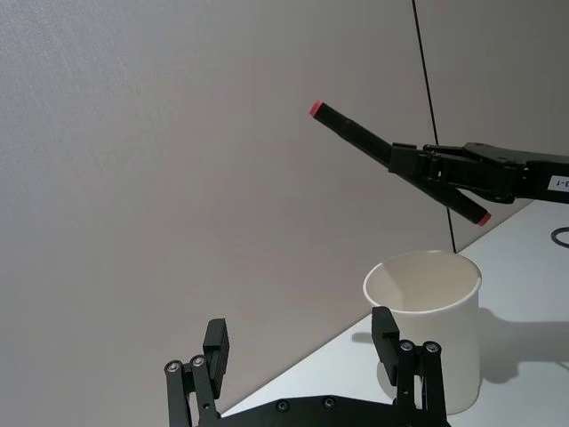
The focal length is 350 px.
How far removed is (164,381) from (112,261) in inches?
4.97

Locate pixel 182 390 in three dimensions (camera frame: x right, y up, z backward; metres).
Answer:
(-0.043, -0.076, -0.144)

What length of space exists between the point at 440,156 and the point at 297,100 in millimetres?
174

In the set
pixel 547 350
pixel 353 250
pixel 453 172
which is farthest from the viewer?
pixel 353 250

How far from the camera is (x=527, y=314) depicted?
1.198ft

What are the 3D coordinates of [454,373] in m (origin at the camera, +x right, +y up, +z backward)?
(0.129, -0.126, -0.265)

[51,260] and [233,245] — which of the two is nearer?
[51,260]

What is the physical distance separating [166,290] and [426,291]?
233 mm

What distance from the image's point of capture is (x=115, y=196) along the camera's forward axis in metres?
0.287

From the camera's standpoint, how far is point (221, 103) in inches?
12.57

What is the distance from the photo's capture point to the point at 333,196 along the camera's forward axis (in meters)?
0.391

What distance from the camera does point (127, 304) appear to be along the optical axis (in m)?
0.301

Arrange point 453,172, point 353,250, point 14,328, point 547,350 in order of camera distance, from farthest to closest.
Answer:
point 353,250 > point 547,350 > point 14,328 > point 453,172

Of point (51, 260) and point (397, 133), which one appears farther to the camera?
point (397, 133)

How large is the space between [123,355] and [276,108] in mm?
267

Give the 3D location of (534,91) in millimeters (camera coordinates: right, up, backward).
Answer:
(380, 179, -530)

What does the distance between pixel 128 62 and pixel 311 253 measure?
25.1cm

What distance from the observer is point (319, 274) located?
0.395m

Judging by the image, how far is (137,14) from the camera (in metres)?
0.278

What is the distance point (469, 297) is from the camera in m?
0.245

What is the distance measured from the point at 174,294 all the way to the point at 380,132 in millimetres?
286

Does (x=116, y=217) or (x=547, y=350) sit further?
(x=547, y=350)

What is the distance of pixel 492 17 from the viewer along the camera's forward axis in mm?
471
